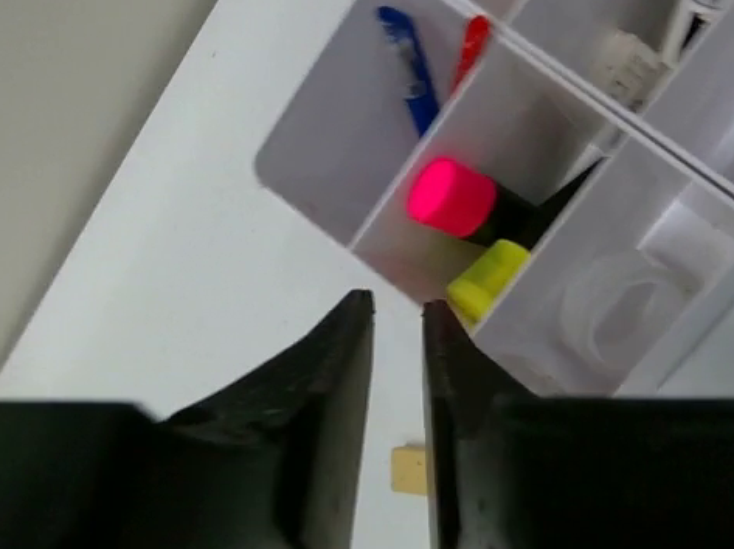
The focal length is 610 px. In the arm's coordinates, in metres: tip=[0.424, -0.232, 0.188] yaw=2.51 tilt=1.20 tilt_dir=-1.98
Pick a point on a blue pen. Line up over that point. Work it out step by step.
Blue pen: at (399, 30)
Spot straight below the gripper: (546, 347)
Error right in the image: about -0.019 m
Error up in the image: about 0.102 m
Image right, in the arm's axes = (cos(yaw), sin(yaw)) = (cos(2.51), sin(2.51)) = (-0.807, 0.590)
Image up, in the arm's axes = (-sin(yaw), cos(yaw)) = (-0.590, -0.807)
Move = error right * image right + error up * image up = -0.019 * (-0.807, 0.590) + 0.102 * (-0.590, -0.807) = (-0.045, -0.094) m
Goal = tip + move = (0.424, -0.232) + (-0.045, -0.094) = (0.379, -0.326) m
Length of the move = sqrt((-0.045)^2 + (-0.094)^2) = 0.104 m
Already lined up (within 0.02 m)? 0.104 >= 0.02, so no
